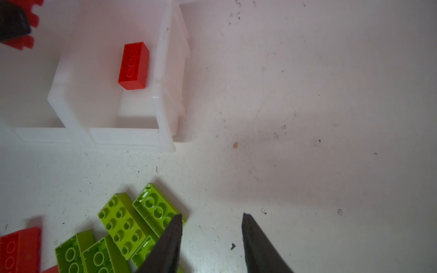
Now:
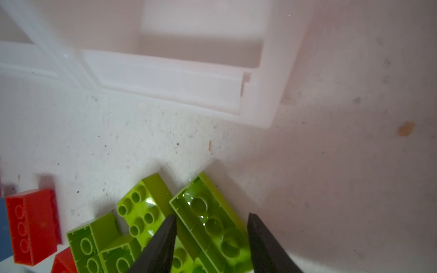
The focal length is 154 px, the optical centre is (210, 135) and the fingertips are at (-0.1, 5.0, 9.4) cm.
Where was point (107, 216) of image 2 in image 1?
[88, 231]
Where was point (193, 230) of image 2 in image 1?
[146, 218]
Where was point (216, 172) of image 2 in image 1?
[160, 183]
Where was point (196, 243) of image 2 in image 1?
[148, 226]
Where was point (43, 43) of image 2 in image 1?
[71, 126]
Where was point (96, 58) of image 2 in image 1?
[96, 130]
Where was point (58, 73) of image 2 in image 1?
[72, 140]
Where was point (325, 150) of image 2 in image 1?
[209, 159]
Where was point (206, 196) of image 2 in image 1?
[154, 196]
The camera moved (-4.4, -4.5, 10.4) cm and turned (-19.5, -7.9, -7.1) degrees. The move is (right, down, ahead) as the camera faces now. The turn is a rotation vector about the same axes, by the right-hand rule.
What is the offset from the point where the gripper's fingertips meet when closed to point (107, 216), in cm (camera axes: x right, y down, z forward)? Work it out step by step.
Same point in image 1: (88, 231)
Lens distortion: small
Corrected for the turn = (88, 231) rotated by (19.5, 7.9, 7.1) degrees = (125, 153)
Parallax in y = 153 - 216 = -63 px
Pixels from centre = 153 - 135 = 18 px
Depth = (focal length · move down - pixels from centre · move ahead) / parallax = (154 · (-4.5) - 18 · 10.4) / (-63) = (-693 - 187.2) / (-63) = -880.2 / (-63) = 14.0 cm
Right of the camera ≈ -9.4 cm
Down from the camera ≈ 7.0 cm
Offset = (right, down, depth) - fingertips = (-9.4, 7.0, 14.0) - (-0.1, 5.0, 9.4) = (-9.3, 2.0, 4.6) cm
Would the fingertips close on that exact spot? no
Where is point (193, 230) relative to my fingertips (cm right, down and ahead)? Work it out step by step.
Same point in image 1: (146, 218)
Lens distortion: small
Corrected for the turn = (146, 218) rotated by (19.5, 7.9, 7.1) degrees = (170, 151)
Parallax in y = 151 - 230 = -79 px
Pixels from centre = 151 - 135 = 16 px
Depth = (focal length · move down - pixels from centre · move ahead) / parallax = (154 · (-4.5) - 16 · 10.4) / (-79) = (-693 - 166.4) / (-79) = -859.4 / (-79) = 10.9 cm
Right of the camera ≈ -1.2 cm
Down from the camera ≈ 6.3 cm
Offset = (right, down, depth) - fingertips = (-1.2, 6.3, 10.9) - (-0.1, 5.0, 9.4) = (-1.1, 1.3, 1.5) cm
Would the fingertips close on that exact spot? maybe
